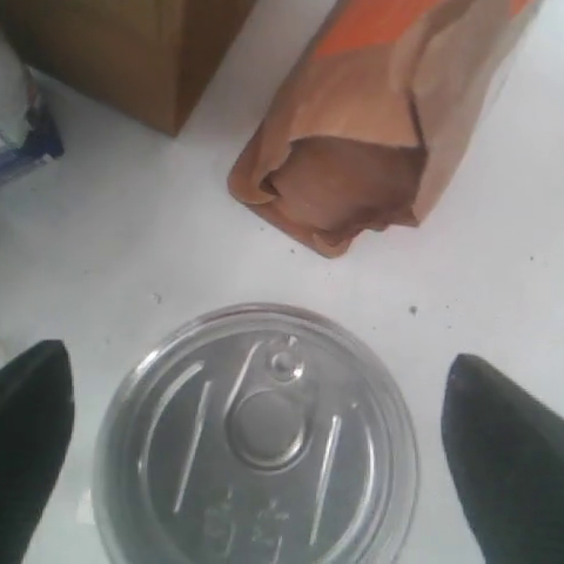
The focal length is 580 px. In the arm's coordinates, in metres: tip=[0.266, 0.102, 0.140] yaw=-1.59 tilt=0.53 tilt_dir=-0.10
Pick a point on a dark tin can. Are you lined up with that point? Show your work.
Dark tin can: at (259, 436)
Where the gripper would land: (260, 406)
Error right in the picture ≈ 0.000 m
Error up in the picture ≈ -0.007 m
Picture right, in the arm's axes = (cos(yaw), sin(yaw)) = (cos(-1.59), sin(-1.59)) = (-0.019, -1.000)
Picture up, in the arm's axes = (-sin(yaw), cos(yaw)) = (1.000, -0.019)
Move = error right × picture right + error up × picture up = 0.000 × (-0.019, -1.000) + (-0.007) × (1.000, -0.019) = (-0.007, 0.000) m
Target = tip + move = (0.266, 0.102) + (-0.007, 0.000) = (0.259, 0.102) m
Length of the move = √((-0.007)² + 0.000²) = 0.007 m
Lined up (within 0.02 m)? 0.007 < 0.02, so yes
